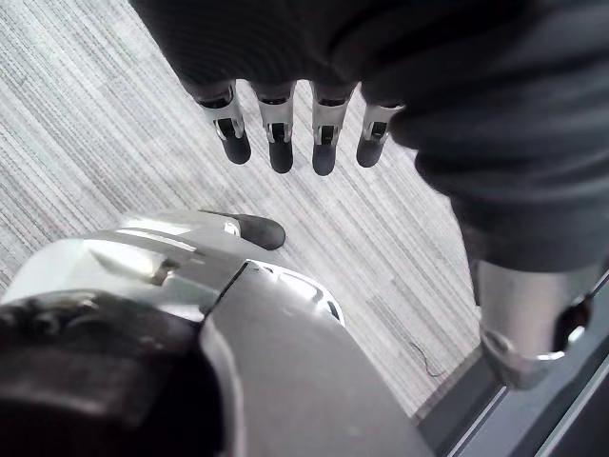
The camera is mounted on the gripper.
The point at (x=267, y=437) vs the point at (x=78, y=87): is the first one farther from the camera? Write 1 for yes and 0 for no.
0
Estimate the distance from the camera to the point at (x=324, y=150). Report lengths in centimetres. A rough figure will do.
18
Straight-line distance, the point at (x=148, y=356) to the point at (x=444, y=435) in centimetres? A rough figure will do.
66
